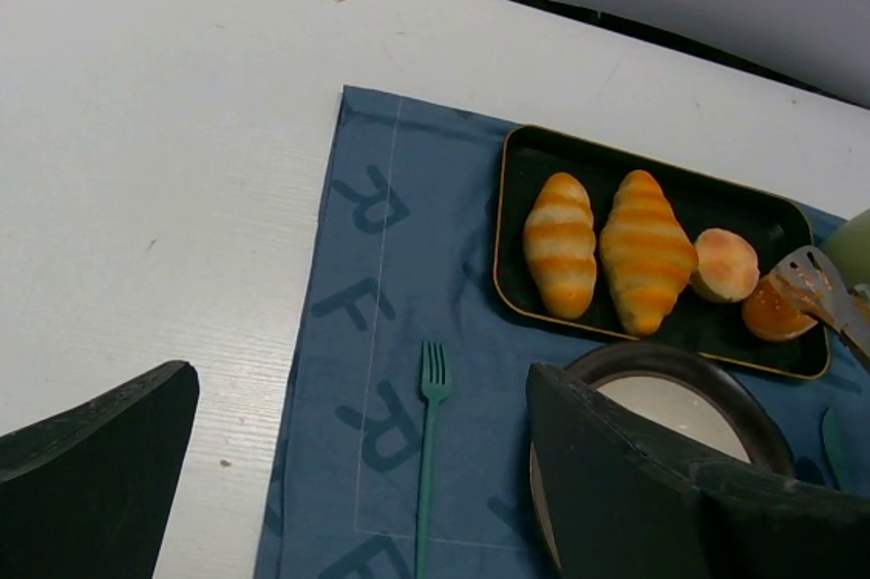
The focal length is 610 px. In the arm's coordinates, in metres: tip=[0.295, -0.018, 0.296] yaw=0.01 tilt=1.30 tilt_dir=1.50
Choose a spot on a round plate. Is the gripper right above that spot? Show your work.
Round plate: at (672, 386)
Spot straight below the gripper: (266, 495)
Error right in the image ≈ 0.310 m
Error up in the image ≈ 0.088 m
Image right, in the arm's axes = (cos(yaw), sin(yaw)) = (cos(0.01), sin(0.01)) = (1.000, 0.010)
Image up, in the arm's axes = (-sin(yaw), cos(yaw)) = (-0.010, 1.000)
Move = error right × image right + error up × image up = 0.310 × (1.000, 0.010) + 0.088 × (-0.010, 1.000) = (0.309, 0.091) m
New position = tip + move = (0.295, -0.018) + (0.309, 0.091) = (0.604, 0.073) m
Length of the move = √(0.309² + 0.091²) = 0.322 m
Lined up (within 0.02 m)? 0.322 ≥ 0.02, so no
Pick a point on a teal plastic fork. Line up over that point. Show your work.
Teal plastic fork: at (435, 372)
Spot straight below the gripper: (266, 495)
Error right in the image ≈ 0.115 m
Error up in the image ≈ 0.089 m
Image right, in the arm's axes = (cos(yaw), sin(yaw)) = (cos(0.01), sin(0.01)) = (1.000, 0.010)
Image up, in the arm's axes = (-sin(yaw), cos(yaw)) = (-0.010, 1.000)
Move = error right × image right + error up × image up = 0.115 × (1.000, 0.010) + 0.089 × (-0.010, 1.000) = (0.114, 0.090) m
New position = tip + move = (0.295, -0.018) + (0.114, 0.090) = (0.409, 0.072) m
Length of the move = √(0.114² + 0.090²) = 0.145 m
Lined up to begin with (within 0.02 m)? 0.145 ≥ 0.02, so no
